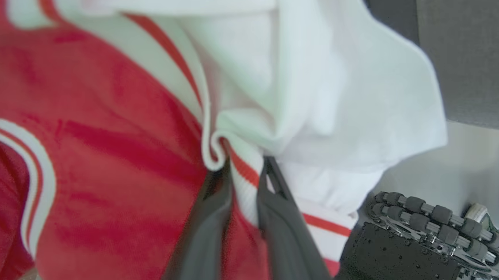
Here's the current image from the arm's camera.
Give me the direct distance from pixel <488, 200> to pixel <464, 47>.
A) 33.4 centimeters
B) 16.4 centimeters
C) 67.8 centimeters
C
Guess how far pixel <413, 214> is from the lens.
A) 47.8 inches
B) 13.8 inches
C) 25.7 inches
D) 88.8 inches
B
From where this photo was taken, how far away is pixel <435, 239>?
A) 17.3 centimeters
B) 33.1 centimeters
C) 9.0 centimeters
B
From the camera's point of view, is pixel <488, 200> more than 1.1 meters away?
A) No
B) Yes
A
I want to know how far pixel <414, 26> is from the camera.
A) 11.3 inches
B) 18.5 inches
A
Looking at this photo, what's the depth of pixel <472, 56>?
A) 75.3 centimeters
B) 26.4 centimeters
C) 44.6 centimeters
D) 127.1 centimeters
B
